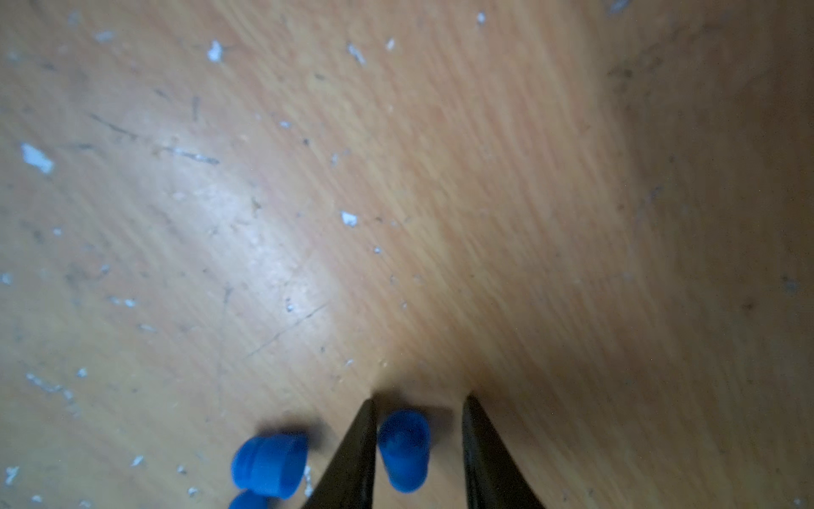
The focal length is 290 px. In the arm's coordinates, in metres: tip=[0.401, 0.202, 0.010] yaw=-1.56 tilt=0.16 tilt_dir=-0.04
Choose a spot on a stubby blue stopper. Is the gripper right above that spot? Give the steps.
Stubby blue stopper: pixel (405, 428)
Going straight down, the gripper lands at: (414, 414)
Error right in the image ~ -0.003 m
Error up in the image ~ 0.002 m
Image right, in the arm's axes = (cos(yaw), sin(yaw)) = (cos(-1.56), sin(-1.56)) = (0.011, -1.000)
Image up, in the arm's axes = (-sin(yaw), cos(yaw)) = (1.000, 0.011)
Move = error right * image right + error up * image up = -0.003 * (0.011, -1.000) + 0.002 * (1.000, 0.011) = (0.002, 0.003) m
Goal = tip + move = (0.401, 0.202) + (0.002, 0.003) = (0.403, 0.205) m
Distance to move = sqrt(0.002**2 + 0.003**2) = 0.004 m
Lined up (within 0.02 m)? 0.004 < 0.02, so yes
